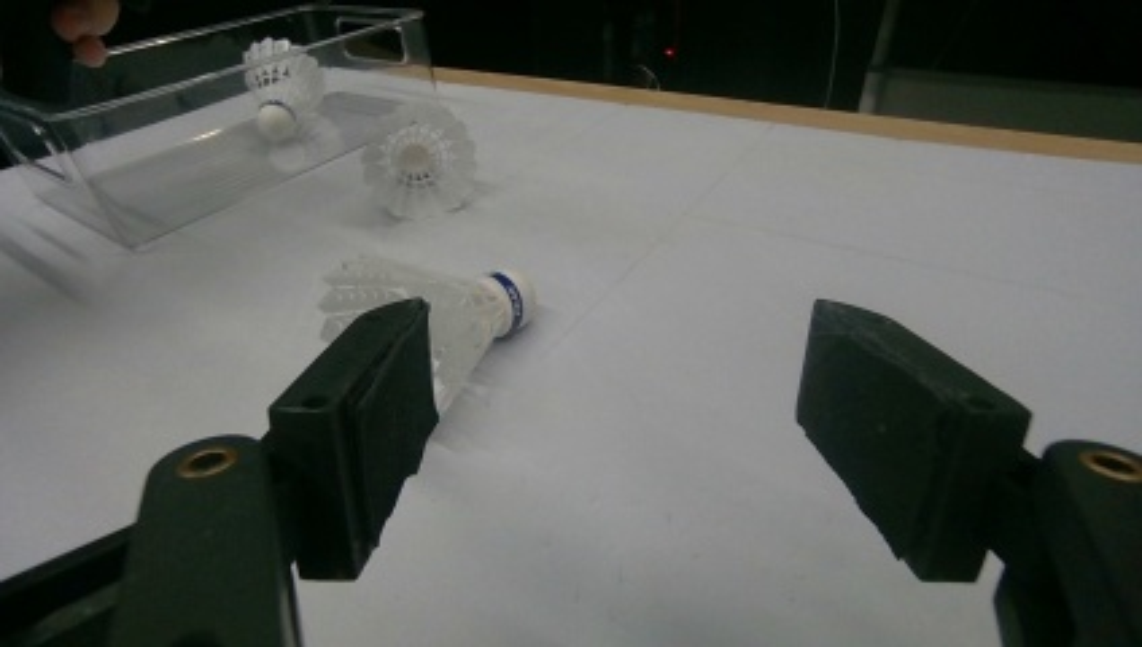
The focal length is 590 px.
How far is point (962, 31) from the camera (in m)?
1.231
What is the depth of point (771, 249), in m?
0.278
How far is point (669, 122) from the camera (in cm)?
42.1
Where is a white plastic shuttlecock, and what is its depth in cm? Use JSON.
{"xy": [284, 82], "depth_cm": 35.2}
